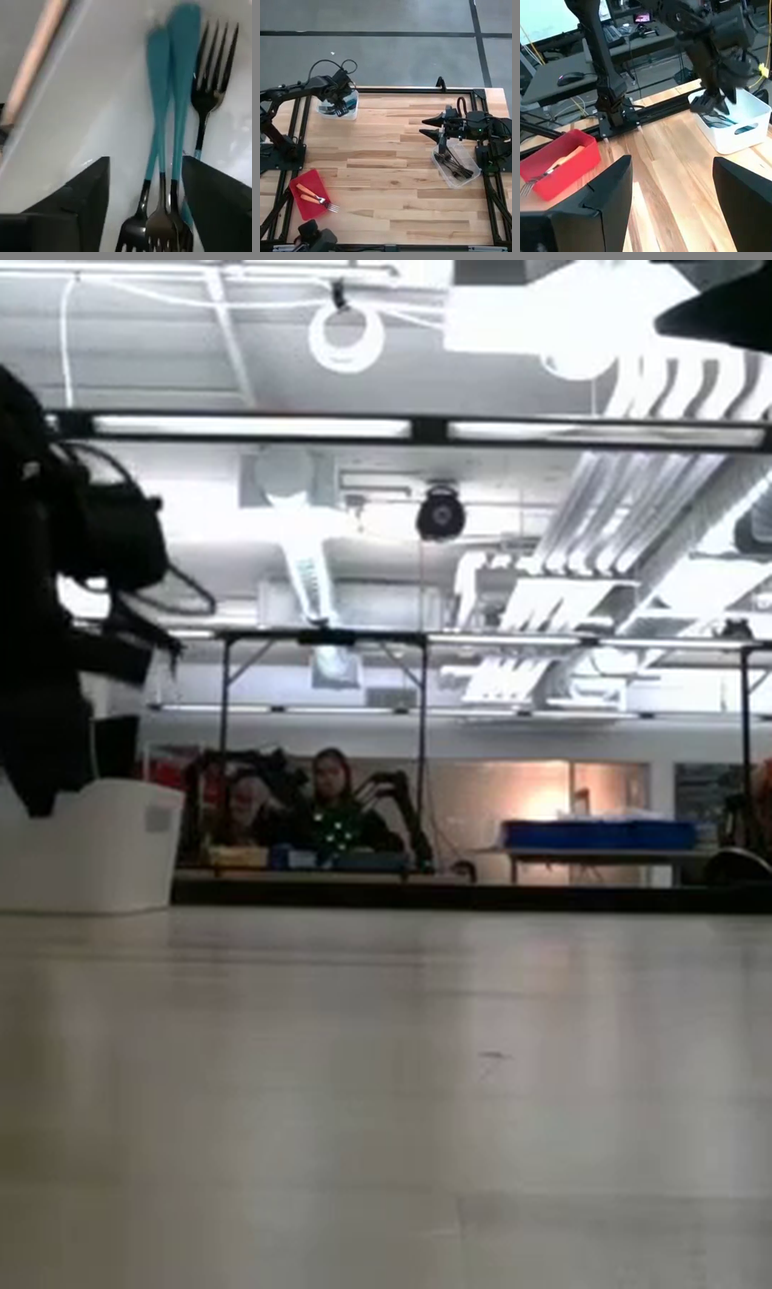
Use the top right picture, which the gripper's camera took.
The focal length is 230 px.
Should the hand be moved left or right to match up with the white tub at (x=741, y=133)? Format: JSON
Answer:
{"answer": "right"}
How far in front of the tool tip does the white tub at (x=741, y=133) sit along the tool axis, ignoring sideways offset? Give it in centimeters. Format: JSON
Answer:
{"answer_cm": 35}
